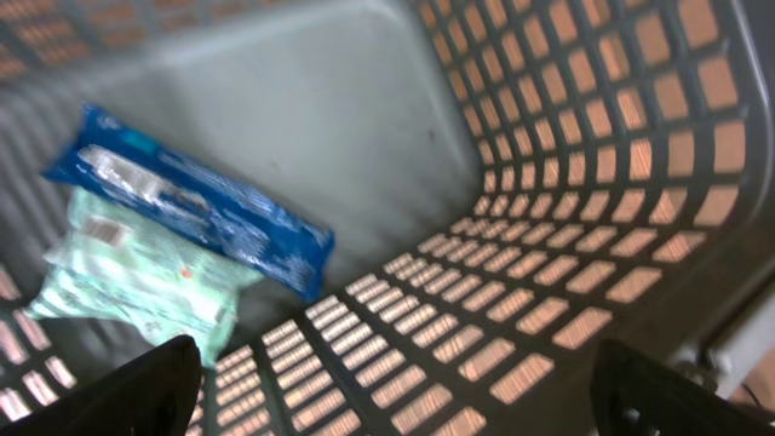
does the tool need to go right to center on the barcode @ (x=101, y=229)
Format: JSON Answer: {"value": false}
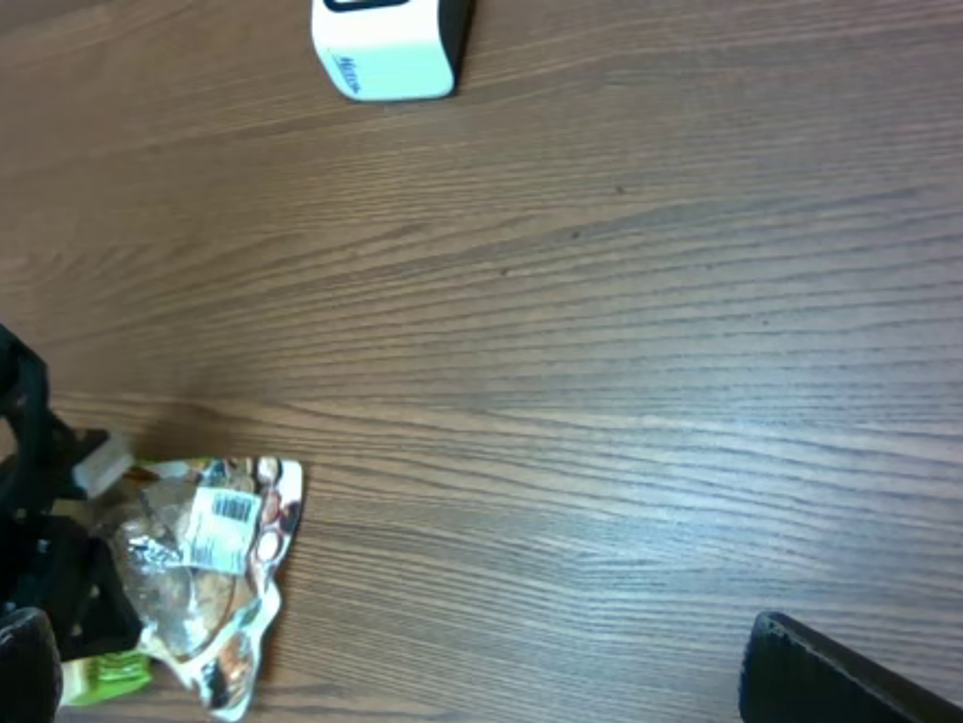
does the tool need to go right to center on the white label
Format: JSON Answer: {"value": false}
